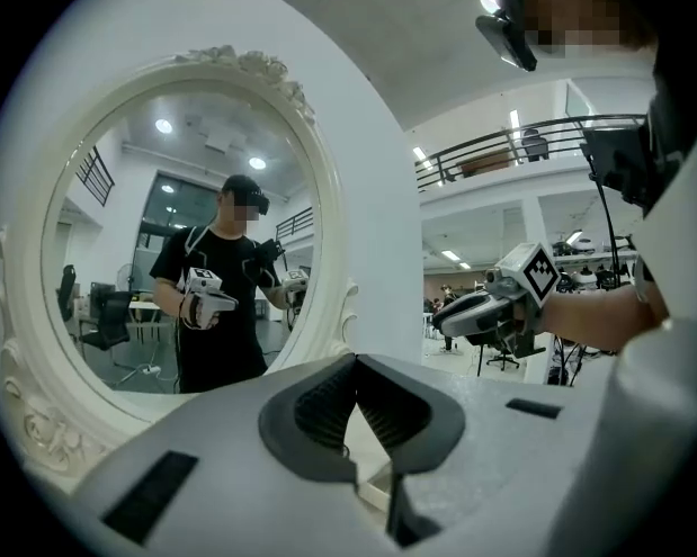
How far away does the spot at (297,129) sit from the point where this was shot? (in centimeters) I'd estimate 27.2 centimeters.
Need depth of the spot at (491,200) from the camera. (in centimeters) The camera is 164.5 centimeters from the spot at (491,200).
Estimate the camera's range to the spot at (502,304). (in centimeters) Its depth is about 17.2 centimeters.
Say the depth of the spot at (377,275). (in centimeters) The depth is 46.8 centimeters.
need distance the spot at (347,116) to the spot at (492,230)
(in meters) The distance is about 3.115 meters.
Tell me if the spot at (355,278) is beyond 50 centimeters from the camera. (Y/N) N
